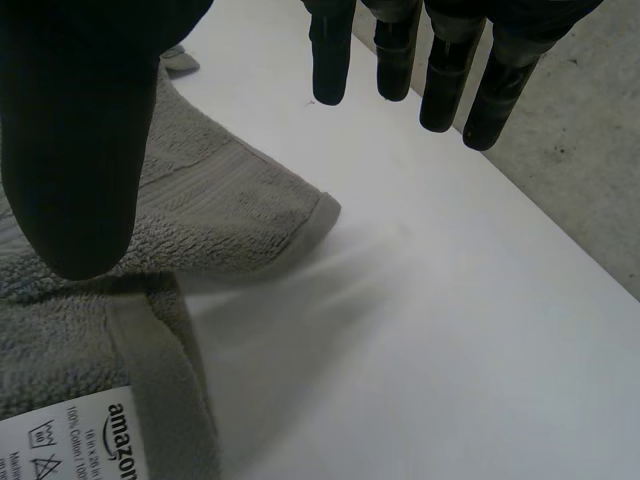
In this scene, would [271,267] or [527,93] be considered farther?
[527,93]

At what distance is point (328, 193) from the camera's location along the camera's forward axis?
37.8 centimetres

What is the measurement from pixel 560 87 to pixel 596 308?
0.302m

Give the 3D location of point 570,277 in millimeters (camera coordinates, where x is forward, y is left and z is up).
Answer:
(490, -318, -51)

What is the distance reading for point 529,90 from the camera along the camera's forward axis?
1.859ft

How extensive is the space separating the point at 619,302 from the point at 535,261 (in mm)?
136

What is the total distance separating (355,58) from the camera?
610mm

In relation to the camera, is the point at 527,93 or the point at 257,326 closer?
the point at 257,326

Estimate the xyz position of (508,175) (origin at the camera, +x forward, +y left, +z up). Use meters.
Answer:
(0.613, -0.300, 0.096)

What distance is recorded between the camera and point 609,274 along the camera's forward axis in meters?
0.546

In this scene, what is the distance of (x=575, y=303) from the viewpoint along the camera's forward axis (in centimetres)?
46.2

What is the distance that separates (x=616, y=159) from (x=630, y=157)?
0.57 inches

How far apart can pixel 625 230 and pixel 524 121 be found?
20.4cm

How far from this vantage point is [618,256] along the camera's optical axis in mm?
544

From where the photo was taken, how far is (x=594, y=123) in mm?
527

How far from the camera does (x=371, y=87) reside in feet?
1.818

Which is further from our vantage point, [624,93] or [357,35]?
[357,35]
